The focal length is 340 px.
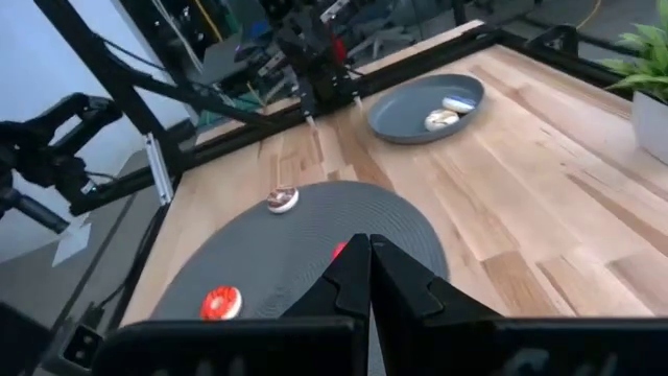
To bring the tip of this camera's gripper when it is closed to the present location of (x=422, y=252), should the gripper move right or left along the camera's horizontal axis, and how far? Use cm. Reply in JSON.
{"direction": "right", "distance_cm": 7.7}

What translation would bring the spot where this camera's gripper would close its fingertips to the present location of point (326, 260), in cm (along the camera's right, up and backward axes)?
(-2.6, -6.4, -28.8)

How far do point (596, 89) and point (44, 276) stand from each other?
3.097m

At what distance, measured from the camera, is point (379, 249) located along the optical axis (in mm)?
92

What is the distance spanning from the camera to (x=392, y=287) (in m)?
0.073

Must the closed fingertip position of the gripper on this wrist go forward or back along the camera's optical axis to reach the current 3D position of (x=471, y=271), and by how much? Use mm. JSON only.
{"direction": "forward", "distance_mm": 215}

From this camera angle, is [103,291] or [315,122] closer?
[103,291]

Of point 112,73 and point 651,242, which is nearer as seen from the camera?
point 651,242

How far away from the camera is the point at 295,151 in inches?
24.80

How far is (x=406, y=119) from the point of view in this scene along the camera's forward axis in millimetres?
574

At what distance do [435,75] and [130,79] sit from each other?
567 mm

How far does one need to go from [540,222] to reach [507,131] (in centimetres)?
17.5

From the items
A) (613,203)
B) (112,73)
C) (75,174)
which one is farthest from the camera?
(75,174)

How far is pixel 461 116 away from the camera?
512mm

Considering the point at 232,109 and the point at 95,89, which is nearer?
the point at 232,109

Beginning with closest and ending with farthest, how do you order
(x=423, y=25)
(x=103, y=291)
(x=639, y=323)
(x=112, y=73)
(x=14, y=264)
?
(x=639, y=323), (x=103, y=291), (x=112, y=73), (x=14, y=264), (x=423, y=25)

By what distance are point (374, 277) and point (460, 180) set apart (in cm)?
37.0

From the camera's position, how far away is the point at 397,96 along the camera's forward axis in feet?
2.080

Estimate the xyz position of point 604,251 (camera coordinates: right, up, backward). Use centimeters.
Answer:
(23.3, -5.3, -29.4)

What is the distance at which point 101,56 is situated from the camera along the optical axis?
0.595 meters

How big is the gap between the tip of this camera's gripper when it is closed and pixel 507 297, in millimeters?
240

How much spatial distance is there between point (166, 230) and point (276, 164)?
21.8 cm

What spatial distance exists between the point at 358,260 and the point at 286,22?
0.478m

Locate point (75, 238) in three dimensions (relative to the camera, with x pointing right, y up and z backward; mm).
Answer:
(-2063, -378, -2625)

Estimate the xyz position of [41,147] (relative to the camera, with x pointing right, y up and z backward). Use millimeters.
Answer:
(-603, 86, -678)

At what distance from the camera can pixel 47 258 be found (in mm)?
2483

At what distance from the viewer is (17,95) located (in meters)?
2.344
